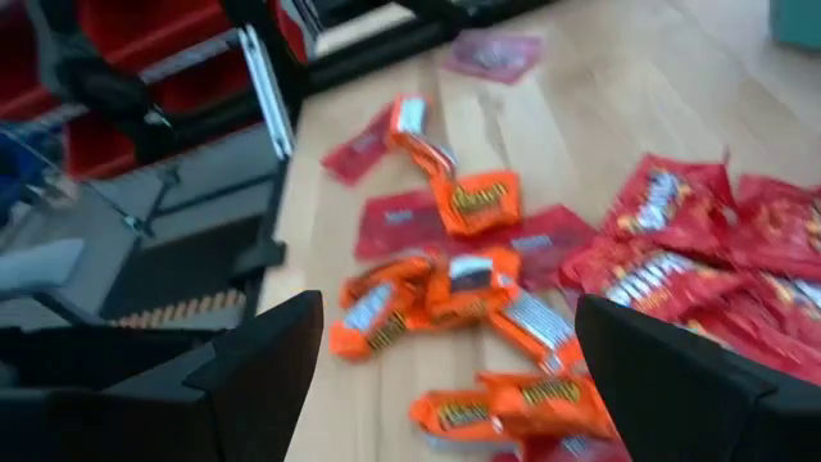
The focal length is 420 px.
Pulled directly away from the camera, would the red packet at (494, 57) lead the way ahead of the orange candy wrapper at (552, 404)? yes
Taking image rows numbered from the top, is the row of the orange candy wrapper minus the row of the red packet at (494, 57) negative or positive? positive
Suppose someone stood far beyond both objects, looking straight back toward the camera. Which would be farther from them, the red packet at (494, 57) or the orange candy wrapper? the orange candy wrapper
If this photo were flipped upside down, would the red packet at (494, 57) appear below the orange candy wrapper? yes
